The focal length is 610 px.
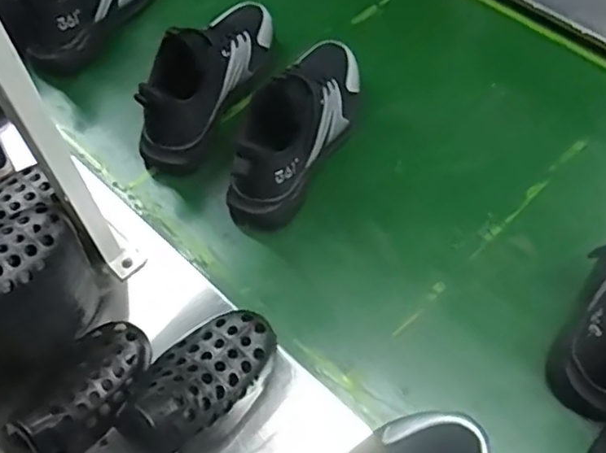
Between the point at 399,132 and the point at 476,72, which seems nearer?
the point at 399,132

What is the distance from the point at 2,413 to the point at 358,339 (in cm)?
33.2

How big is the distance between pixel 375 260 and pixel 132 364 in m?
0.267

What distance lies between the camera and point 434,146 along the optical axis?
0.719 metres

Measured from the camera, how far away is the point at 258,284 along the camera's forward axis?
0.638 metres

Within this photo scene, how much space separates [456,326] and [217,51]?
389 mm

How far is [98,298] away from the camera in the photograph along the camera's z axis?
0.589 metres

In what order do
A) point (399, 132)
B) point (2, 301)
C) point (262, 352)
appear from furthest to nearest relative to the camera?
point (399, 132) → point (262, 352) → point (2, 301)

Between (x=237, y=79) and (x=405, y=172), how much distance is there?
0.734 ft

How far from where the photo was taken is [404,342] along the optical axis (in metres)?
0.594

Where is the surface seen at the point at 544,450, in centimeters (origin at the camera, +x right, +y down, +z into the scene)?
(22.1, 20.6, 55.3)

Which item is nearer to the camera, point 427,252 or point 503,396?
point 503,396

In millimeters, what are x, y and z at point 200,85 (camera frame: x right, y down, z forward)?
(-109, -150, 649)

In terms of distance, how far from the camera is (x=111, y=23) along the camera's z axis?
2.586 ft

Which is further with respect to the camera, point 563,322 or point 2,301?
point 563,322

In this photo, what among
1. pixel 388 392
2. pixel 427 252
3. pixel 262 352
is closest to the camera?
pixel 262 352

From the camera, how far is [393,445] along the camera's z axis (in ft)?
1.541

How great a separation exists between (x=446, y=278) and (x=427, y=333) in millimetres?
65

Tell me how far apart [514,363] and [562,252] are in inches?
5.56

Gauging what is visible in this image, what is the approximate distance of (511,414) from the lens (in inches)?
22.16

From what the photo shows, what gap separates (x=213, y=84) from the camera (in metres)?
0.664

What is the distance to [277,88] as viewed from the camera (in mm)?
594

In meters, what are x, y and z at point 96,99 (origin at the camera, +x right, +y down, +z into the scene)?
(-0.284, -0.175, 0.834)
